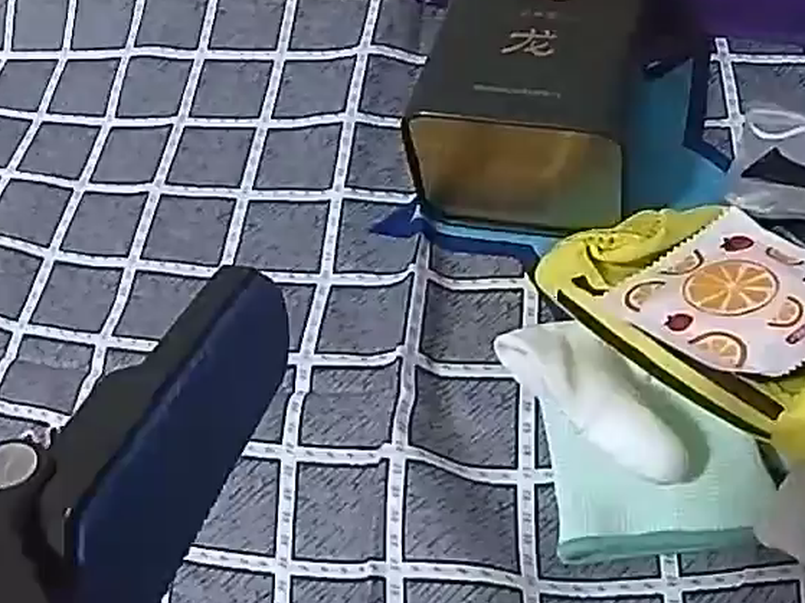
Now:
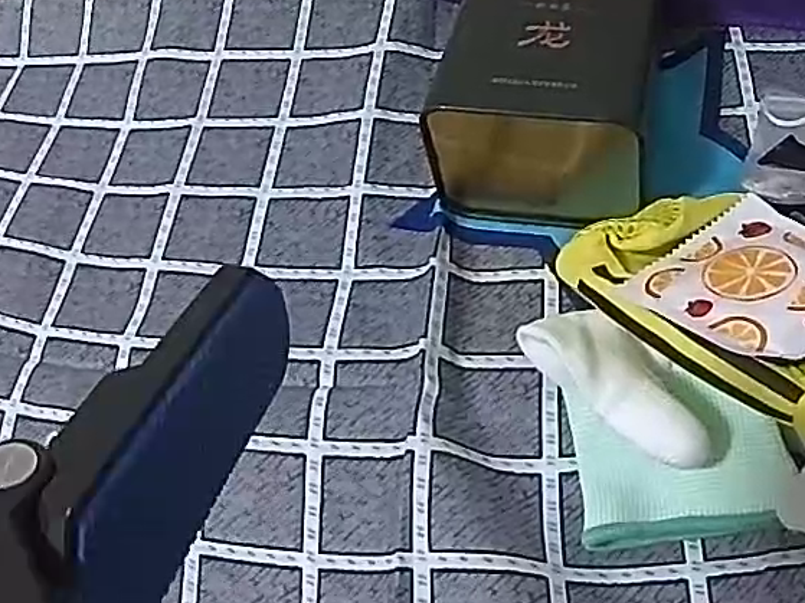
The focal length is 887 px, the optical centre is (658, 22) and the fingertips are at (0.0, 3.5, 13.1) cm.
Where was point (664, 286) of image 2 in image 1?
[644, 298]
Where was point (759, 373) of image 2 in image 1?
[738, 389]
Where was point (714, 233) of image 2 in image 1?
[696, 247]
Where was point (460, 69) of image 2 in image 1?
[443, 75]
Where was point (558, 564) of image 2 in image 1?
[532, 577]
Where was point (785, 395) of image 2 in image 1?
[764, 411]
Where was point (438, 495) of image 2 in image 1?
[412, 504]
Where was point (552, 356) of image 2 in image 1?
[530, 366]
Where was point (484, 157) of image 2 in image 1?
[466, 164]
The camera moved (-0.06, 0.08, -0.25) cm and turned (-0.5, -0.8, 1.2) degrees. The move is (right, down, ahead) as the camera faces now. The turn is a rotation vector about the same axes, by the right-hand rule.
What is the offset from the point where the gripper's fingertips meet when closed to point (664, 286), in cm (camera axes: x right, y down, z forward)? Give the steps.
In image 1: (644, 298)
Lens distortion: small
With the camera's turn undone = (644, 298) rotated by (0.5, 0.8, -1.2) degrees = (662, 290)
Parallax in y = 290 - 286 = 4 px, too small to triangulate
Estimated depth: about 24.8 cm
Right of the camera: about 0.2 cm
Down from the camera: about 7.6 cm
From the fingertips = (right, down, depth) - fingertips = (0.2, 7.6, 24.8) - (0.0, 3.5, 13.1) = (0.2, 4.1, 11.7) cm
Between the fingers? no
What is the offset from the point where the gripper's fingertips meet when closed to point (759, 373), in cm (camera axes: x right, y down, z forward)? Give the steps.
In image 1: (738, 389)
Lens distortion: too large to triangulate
Estimated depth: about 22.3 cm
Right of the camera: about 2.7 cm
Down from the camera: about 9.4 cm
From the fingertips = (right, down, depth) - fingertips = (2.7, 9.4, 22.3) - (0.0, 3.5, 13.1) = (2.7, 5.9, 9.2) cm
Between the fingers? no
